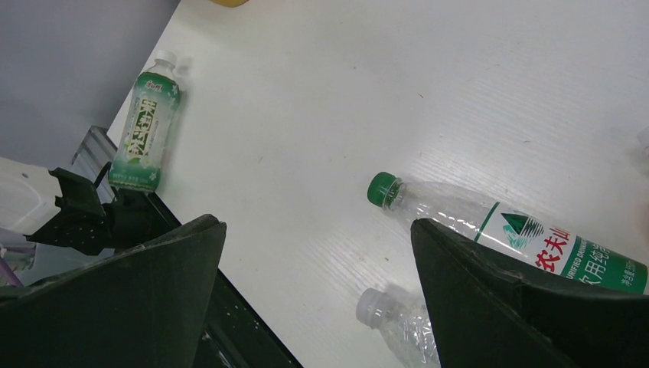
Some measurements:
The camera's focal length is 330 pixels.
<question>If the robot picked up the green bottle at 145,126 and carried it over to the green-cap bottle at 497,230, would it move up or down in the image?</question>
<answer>Down.</answer>
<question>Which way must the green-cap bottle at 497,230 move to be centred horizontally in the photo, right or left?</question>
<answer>Left.</answer>
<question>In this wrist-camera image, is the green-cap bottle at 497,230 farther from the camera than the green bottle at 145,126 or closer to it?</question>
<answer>Closer.</answer>
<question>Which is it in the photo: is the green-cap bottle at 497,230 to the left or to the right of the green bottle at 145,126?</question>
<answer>Right.</answer>
